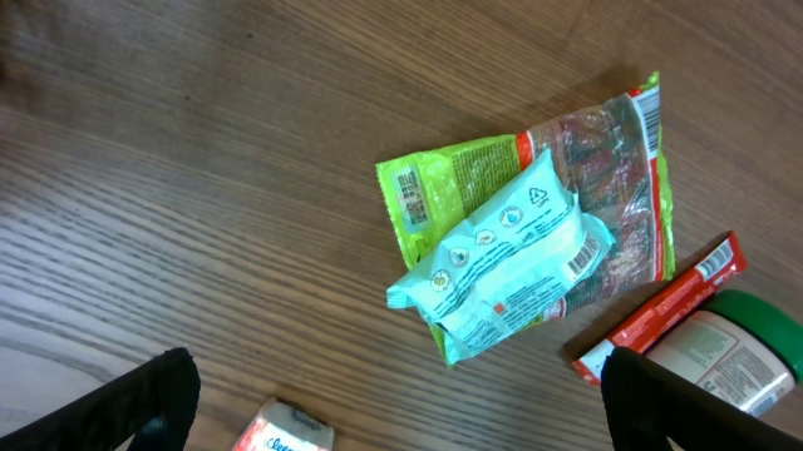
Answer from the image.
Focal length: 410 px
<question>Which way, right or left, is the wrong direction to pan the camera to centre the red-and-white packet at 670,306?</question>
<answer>left</answer>
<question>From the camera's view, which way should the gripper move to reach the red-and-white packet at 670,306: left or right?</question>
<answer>right</answer>
